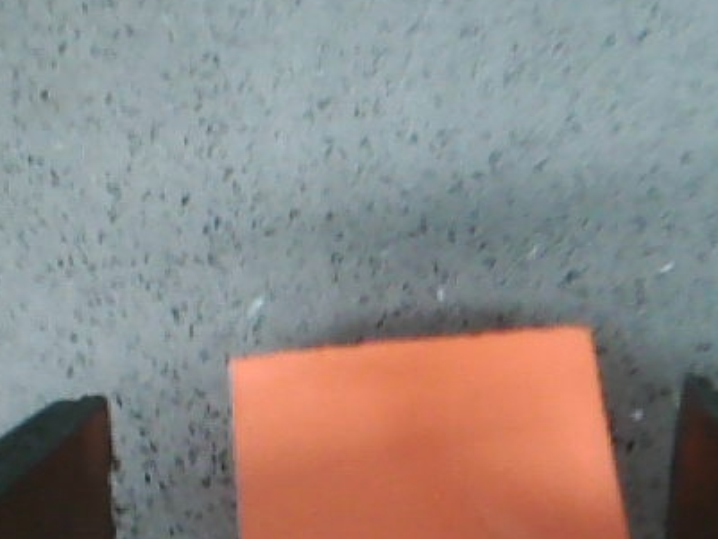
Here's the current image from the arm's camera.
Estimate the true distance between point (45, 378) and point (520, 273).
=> 0.111m
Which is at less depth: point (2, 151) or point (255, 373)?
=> point (255, 373)
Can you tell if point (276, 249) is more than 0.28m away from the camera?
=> no
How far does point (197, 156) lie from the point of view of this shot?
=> 0.218m
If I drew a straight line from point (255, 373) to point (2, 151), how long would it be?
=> 0.114m
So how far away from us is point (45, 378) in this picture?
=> 0.200m
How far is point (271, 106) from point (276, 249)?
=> 0.039m
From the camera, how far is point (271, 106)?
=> 0.223m
